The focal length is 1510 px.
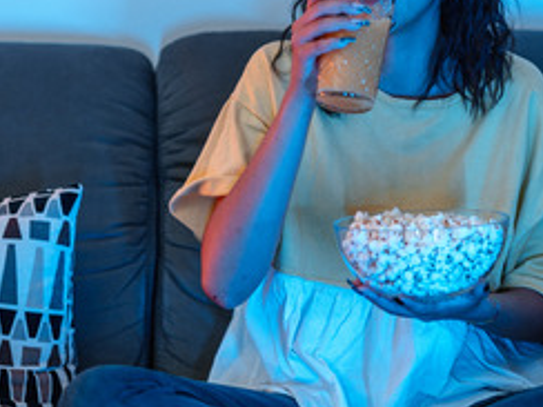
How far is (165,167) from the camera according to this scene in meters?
2.19

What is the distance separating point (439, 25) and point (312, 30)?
422 millimetres

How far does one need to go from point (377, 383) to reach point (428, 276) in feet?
0.96

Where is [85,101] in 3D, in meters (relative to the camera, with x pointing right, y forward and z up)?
(-0.27, 2.20, 0.15)

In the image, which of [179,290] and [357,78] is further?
[179,290]

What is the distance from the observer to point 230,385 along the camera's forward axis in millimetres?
1878

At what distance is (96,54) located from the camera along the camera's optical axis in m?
2.25

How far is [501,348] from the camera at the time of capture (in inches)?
77.2

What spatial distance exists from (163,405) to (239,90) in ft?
1.82

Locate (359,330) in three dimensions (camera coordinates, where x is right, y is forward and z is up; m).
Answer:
(0.11, 1.91, -0.16)

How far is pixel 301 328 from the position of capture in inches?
75.8

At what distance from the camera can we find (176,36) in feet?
7.96

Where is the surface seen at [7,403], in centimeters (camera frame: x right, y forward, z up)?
(-34, 197, -26)

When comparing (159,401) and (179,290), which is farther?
(179,290)

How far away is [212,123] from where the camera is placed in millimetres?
2204

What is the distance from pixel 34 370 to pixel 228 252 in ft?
1.06

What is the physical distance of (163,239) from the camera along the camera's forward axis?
216 centimetres

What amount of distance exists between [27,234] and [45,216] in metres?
0.04

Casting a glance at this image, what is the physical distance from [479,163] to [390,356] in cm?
29

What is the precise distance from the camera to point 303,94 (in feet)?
5.85

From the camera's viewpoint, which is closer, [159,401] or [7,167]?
[159,401]
